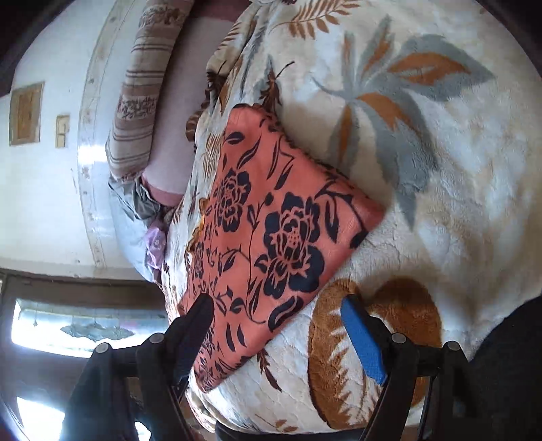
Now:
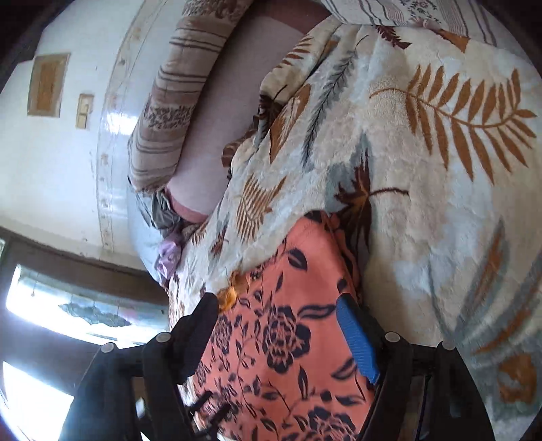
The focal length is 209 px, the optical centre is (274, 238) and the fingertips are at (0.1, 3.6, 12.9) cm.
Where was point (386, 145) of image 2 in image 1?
[278, 50]
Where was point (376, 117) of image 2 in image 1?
[272, 41]
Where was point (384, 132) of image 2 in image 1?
[277, 45]
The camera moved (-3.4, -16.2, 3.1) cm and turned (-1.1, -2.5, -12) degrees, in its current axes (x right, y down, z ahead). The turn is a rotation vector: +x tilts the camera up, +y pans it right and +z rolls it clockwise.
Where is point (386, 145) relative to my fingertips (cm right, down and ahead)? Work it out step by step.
Same point in image 1: (278, 50)
Lens distortion: too large to triangulate
Estimated depth ≈ 15.6 cm
Right of the camera ≈ 10.1 cm
Down from the camera ≈ -8.5 cm
Offset = (right, down, depth) - fingertips = (10.1, -8.5, 15.6) - (0.1, 3.6, 12.9) = (10.0, -12.1, 2.7) cm
Is that point where the fingertips would close? no
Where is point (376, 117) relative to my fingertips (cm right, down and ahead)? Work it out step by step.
Same point in image 1: (272, 41)
Lens distortion: too large to triangulate
Estimated depth ≈ 16.2 cm
Right of the camera ≈ 10.0 cm
Down from the camera ≈ -12.0 cm
Offset = (right, down, depth) - fingertips = (10.0, -12.0, 16.2) - (0.1, 3.6, 12.9) = (9.9, -15.6, 3.3) cm
Is that point where the fingertips would close? no
